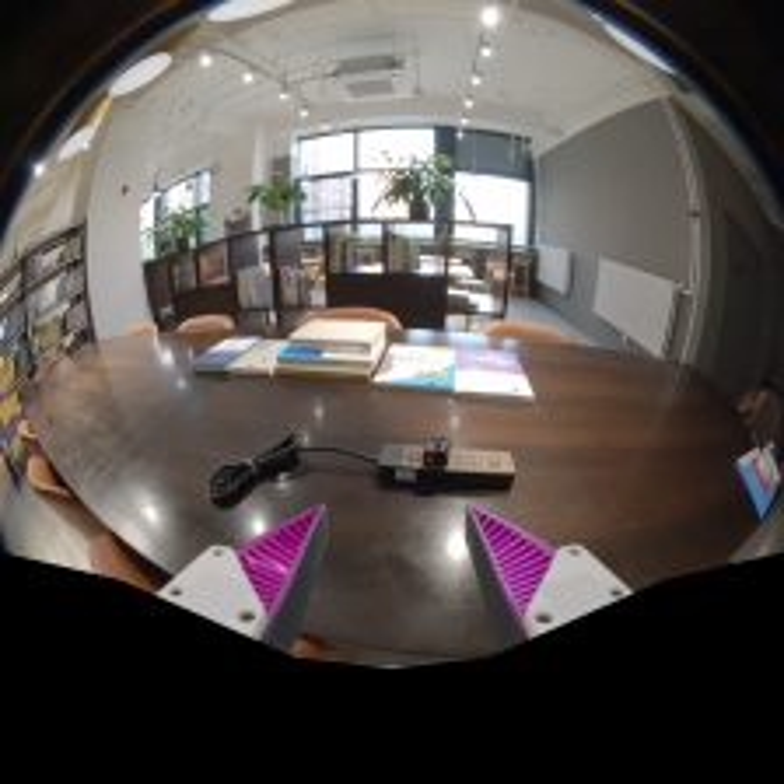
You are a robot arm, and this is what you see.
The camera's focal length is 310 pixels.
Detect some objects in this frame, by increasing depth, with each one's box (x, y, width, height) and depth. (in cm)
power strip: [378, 444, 136, 46]; 45.9 cm
purple white book: [455, 350, 81, 52]; 76.9 cm
colorful paperback book: [276, 343, 109, 28]; 78.1 cm
colorful paperback book: [374, 343, 81, 49]; 81.3 cm
thick white book: [290, 318, 95, 36]; 81.7 cm
blue white book: [192, 336, 70, 35]; 85.6 cm
thick white book: [228, 340, 59, 34]; 86.0 cm
brown chair: [483, 322, 91, 21]; 110.9 cm
brown chair: [298, 308, 104, 21]; 120.3 cm
brown chair: [175, 315, 59, 17]; 129.8 cm
green potted plant: [371, 154, 84, 66]; 160.5 cm
green potted plant: [154, 210, 56, 46]; 182.2 cm
green potted plant: [248, 172, 60, 52]; 183.9 cm
white radiator: [536, 245, 34, 49]; 437.4 cm

